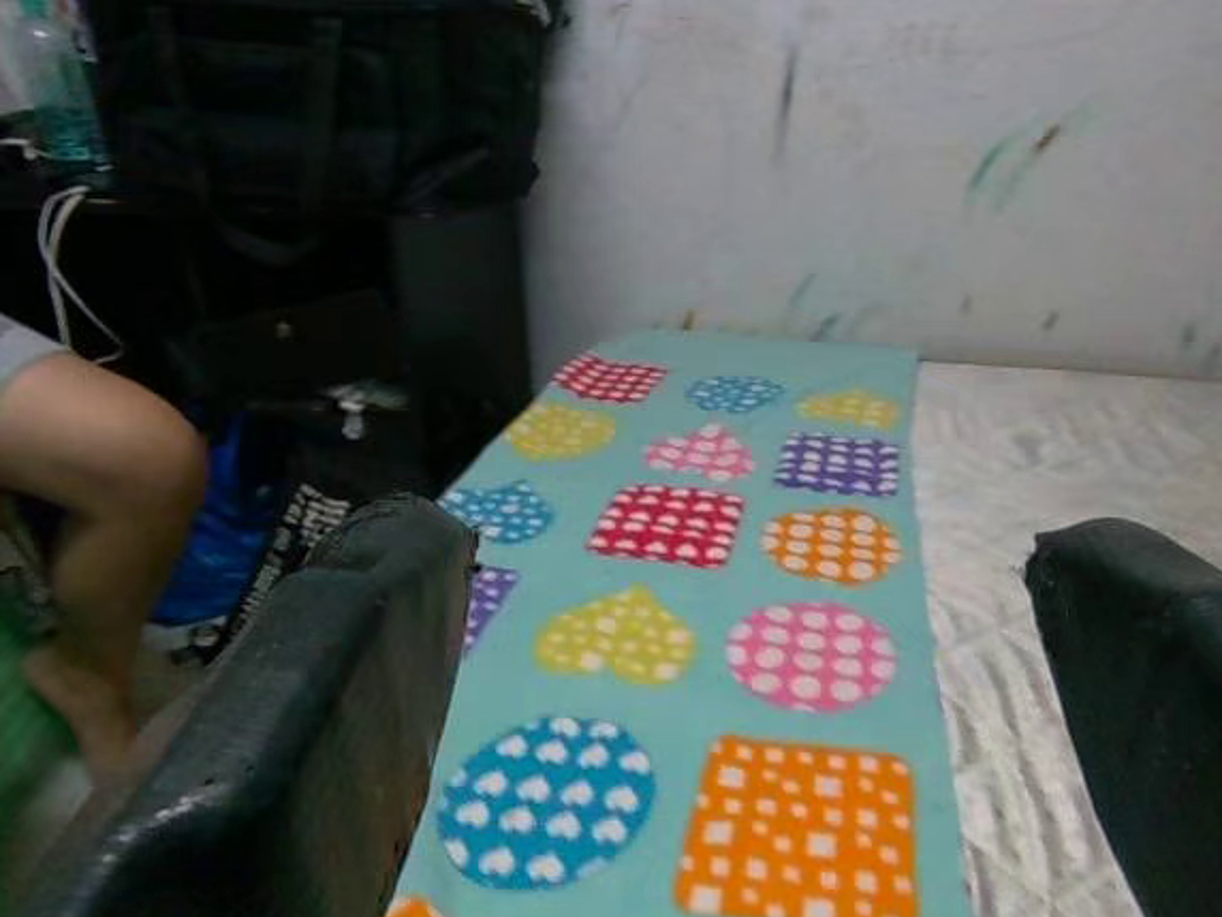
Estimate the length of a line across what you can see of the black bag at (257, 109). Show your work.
True size ≈ 48.5 cm
Edges: (101, 109), (537, 109)
Size in the image = 537 - 101 = 436 px
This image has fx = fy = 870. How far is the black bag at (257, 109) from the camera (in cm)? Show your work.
Depth = focal length · true size / size in the image = 870 · 48.5 / 436 = 96.8 cm
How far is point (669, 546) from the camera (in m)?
0.806
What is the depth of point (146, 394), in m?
0.835
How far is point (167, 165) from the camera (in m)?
0.979
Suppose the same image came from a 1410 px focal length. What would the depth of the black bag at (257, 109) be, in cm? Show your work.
Depth = focal length · true size / size in the image = 1410 · 48.5 / 436 = 156.8 cm
